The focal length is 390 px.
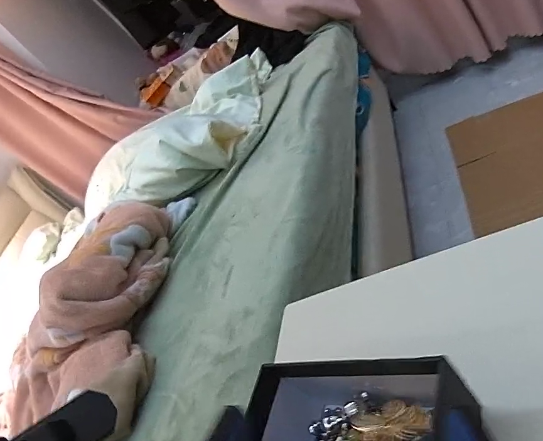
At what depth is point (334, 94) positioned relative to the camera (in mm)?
769

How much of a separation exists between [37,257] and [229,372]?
6.030ft

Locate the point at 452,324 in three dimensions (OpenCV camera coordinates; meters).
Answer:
(0.102, 0.057, 0.196)

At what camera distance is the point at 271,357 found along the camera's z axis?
0.302 meters

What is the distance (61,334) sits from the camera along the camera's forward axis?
0.455 m

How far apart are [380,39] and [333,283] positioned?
4.053 feet

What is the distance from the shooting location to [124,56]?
2.156 m

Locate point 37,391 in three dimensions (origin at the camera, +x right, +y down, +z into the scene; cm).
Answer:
(-39.3, 23.9, 49.9)

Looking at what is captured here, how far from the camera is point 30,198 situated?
2.061m

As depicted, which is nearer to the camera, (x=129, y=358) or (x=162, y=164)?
(x=129, y=358)

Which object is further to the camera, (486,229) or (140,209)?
(486,229)

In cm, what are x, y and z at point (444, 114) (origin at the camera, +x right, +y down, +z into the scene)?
(57.0, -39.6, 122.1)

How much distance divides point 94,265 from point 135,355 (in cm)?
15.5

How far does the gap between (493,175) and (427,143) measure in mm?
324

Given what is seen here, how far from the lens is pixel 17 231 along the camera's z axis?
76.34 inches

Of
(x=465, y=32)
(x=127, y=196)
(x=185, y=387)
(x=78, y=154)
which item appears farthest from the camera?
(x=78, y=154)

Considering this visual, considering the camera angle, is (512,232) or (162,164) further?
(162,164)

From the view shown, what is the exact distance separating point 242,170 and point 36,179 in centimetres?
200.3

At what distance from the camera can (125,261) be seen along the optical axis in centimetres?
52.0

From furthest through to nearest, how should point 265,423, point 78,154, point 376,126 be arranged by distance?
point 78,154 → point 376,126 → point 265,423

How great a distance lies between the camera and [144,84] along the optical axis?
2142mm

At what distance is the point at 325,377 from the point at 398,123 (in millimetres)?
1362

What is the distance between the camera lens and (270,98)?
37.05 inches
